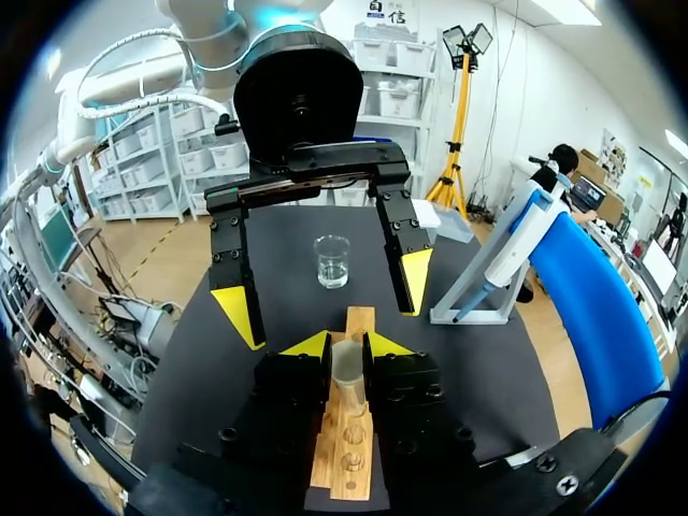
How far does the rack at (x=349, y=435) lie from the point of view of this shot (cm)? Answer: 16.4
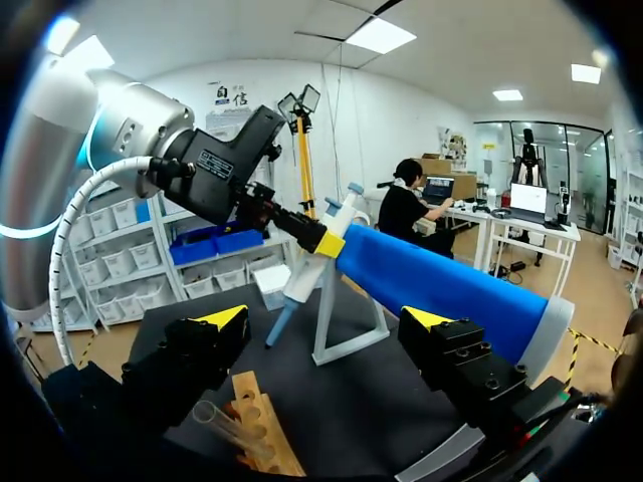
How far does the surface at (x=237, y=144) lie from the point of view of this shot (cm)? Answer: 14.7
